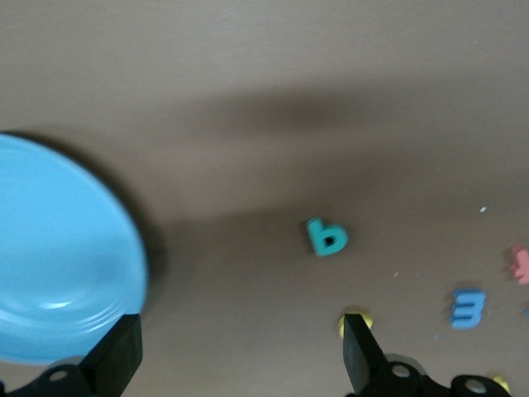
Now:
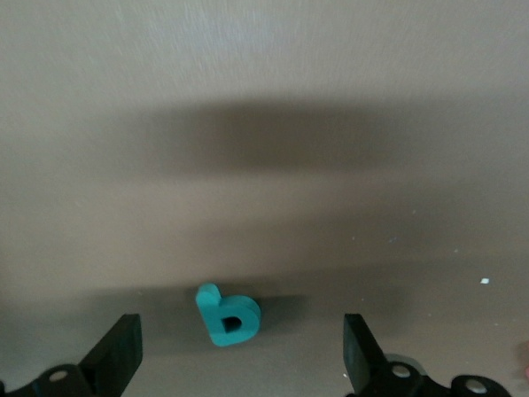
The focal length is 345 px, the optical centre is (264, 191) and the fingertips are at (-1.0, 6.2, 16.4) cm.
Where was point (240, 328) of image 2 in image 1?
[334, 244]
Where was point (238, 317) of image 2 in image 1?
[333, 237]
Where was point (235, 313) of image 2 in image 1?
[331, 234]
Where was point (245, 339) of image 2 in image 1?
[338, 250]
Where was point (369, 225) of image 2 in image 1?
[412, 175]
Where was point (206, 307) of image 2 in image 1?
[313, 233]
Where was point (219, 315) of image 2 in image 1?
[321, 237]
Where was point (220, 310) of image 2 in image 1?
[322, 234]
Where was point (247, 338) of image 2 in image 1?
[339, 249]
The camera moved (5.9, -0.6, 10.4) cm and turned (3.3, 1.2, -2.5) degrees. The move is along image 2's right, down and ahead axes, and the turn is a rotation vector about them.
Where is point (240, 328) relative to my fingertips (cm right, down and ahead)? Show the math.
Same point in image 1: (334, 244)
Lens distortion: small
With the camera's turn undone = (334, 244) rotated by (-3.3, -1.2, 2.5) degrees = (324, 267)
Parallax in x = 324 - 240 = 84 px
Pixels from centre = 324 - 264 = 60 px
Depth = (focal length · move right - pixels from centre · move ahead) / parallax = (345 · 5.9 - 60 · 10.4) / 84 = (2035.5 - 624) / 84 = 1411.5 / 84 = 16.8 cm
Right of the camera = (x - centre x) · depth / focal length = (240 - 264) · 16.8 / 345 = -1.2 cm
Down from the camera = (y - centre y) · depth / focal length = (328 - 191) · 16.8 / 345 = 6.7 cm
From the fingertips = (right, down, depth) - fingertips = (-1.2, 6.7, 16.8) - (-1.0, 6.2, 16.4) = (-0.2, 0.5, 0.4) cm
Would closing now pinch that exact spot? yes
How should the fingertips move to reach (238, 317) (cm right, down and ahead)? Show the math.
Same point in image 1: (333, 237)
Lens distortion: small
With the camera's turn undone = (333, 237) rotated by (-3.3, -1.2, 2.5) degrees = (324, 260)
Parallax in x = 324 - 238 = 86 px
Pixels from centre = 324 - 264 = 60 px
Depth = (focal length · move right - pixels from centre · move ahead) / parallax = (345 · 5.9 - 60 · 10.4) / 86 = (2035.5 - 624) / 86 = 1411.5 / 86 = 16.4 cm
Right of the camera = (x - centre x) · depth / focal length = (238 - 264) · 16.4 / 345 = -1.2 cm
Down from the camera = (y - centre y) · depth / focal length = (317 - 191) · 16.4 / 345 = 6.0 cm
From the fingertips = (right, down, depth) - fingertips = (-1.2, 6.0, 16.4) - (-1.0, 6.2, 16.4) = (-0.2, -0.2, 0.0) cm
Would closing now pinch that exact spot? yes
